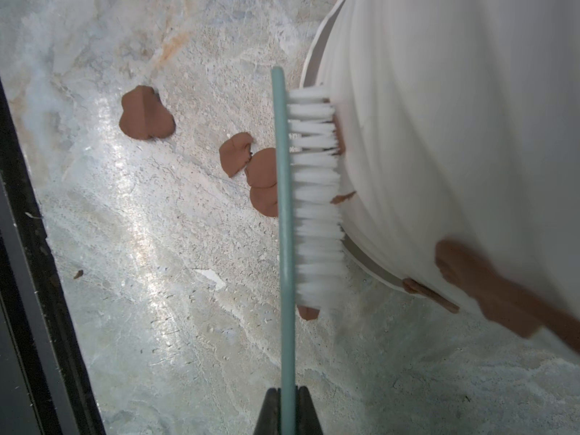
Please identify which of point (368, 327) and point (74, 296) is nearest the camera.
Point (74, 296)
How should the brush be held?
Grip it firmly by the plain end of its handle, keeping clear of the bristles.
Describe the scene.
A brush with a green handle and white bristles is held by a gripper above a grey, stone-like surface. Flat brown pieces are scattered on the surface, and a large white ridged object stands on the right. A dark edge runs along the left side.
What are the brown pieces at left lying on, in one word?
Surface
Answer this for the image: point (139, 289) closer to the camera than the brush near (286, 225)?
No
